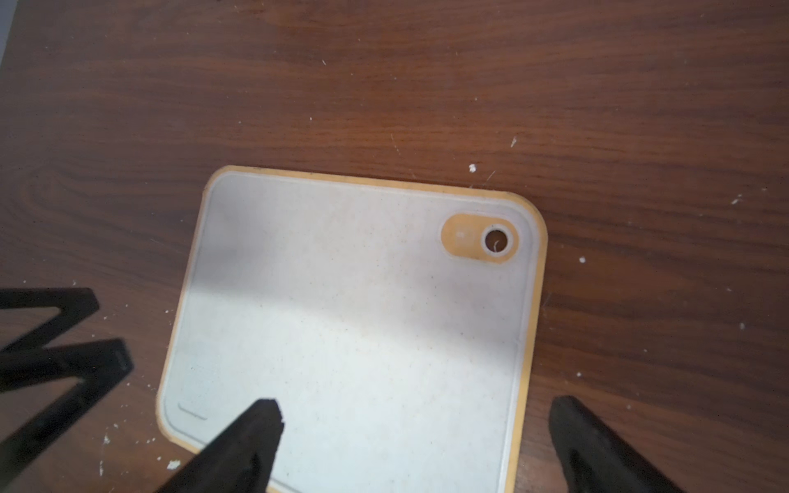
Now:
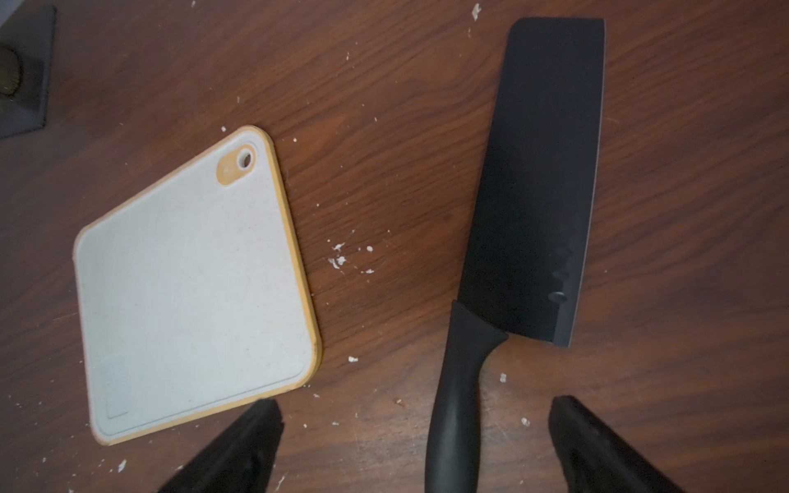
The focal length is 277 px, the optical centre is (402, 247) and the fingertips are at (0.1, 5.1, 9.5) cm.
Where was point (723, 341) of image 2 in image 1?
out of view
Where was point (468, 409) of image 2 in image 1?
out of view
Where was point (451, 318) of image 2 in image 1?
out of view
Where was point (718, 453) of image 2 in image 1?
out of view
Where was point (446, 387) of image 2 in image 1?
out of view
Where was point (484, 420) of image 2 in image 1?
out of view
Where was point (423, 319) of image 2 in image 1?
out of view
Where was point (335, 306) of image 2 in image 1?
out of view
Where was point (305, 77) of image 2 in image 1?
[646, 182]
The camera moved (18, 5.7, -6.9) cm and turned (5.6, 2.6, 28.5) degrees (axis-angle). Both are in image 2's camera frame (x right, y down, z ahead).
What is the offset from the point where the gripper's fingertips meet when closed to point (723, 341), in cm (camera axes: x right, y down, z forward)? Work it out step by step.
Match in image 1: out of view, so can't triangulate
Estimated depth ≈ 13.8 cm
Right of the camera ≈ 16.1 cm
Down from the camera ≈ 4.4 cm
Offset = (right, down, depth) - fingertips = (16.1, 4.4, 13.8) - (0.1, 5.1, 9.5) = (16.0, -0.7, 4.3) cm
If I closed now, would that point be between the fingertips? no
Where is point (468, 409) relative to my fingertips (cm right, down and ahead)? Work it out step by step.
Match in image 1: out of view, so can't triangulate
Estimated depth ≈ 16.0 cm
Right of the camera ≈ 3.8 cm
Down from the camera ≈ 8.8 cm
Offset = (right, down, depth) - fingertips = (3.8, 8.8, 16.0) - (0.1, 5.1, 9.5) = (3.7, 3.7, 6.5) cm
If I closed now, would that point be between the fingertips? no
